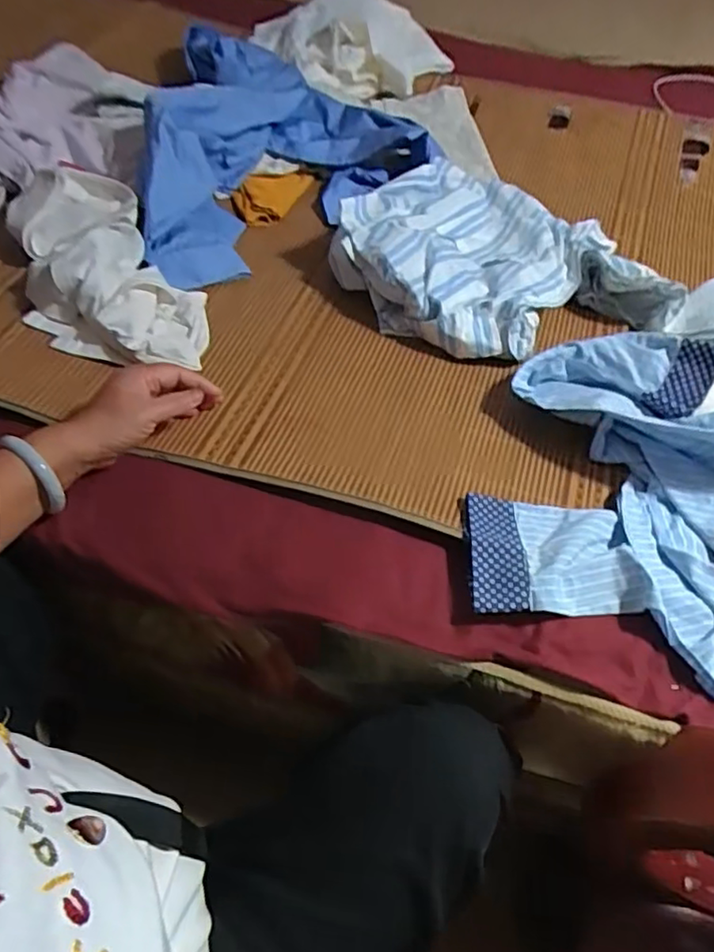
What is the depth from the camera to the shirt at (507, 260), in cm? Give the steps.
Opposite edges: (341, 202), (666, 325)
Real span across the view ≈ 43.5 cm
Apparent span = √((666 - 341)² + (325 - 202)²) = 347 px
Focal length ≈ 630 px
Distance = focal length · real span / apparent span = 630 · 43.5 / 347 = 79.0 cm
